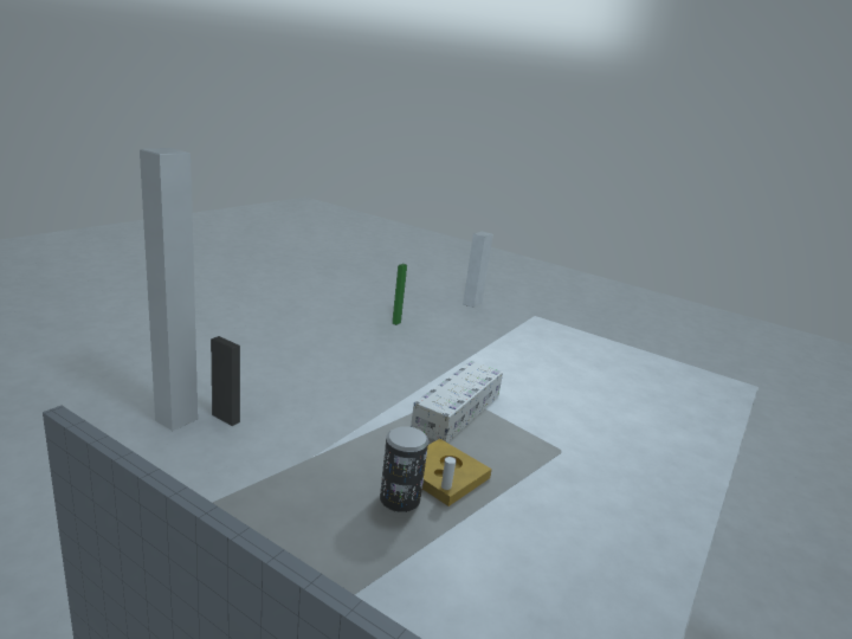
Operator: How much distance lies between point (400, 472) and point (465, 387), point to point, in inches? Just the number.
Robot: 13.7
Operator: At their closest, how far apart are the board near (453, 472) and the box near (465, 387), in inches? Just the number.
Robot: 0.6
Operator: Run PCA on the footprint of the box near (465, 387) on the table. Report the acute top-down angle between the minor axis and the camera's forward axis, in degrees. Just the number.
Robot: 59
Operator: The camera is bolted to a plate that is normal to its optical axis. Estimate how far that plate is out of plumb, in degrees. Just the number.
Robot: 22
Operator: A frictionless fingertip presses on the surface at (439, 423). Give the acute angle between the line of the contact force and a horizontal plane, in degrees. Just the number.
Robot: 0
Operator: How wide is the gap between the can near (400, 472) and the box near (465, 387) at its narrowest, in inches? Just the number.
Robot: 6.2
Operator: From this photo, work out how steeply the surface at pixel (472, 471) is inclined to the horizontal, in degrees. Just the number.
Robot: 1
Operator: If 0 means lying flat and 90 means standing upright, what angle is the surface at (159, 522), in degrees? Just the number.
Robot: 90
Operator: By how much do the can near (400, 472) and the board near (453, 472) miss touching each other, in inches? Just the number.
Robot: 0.7
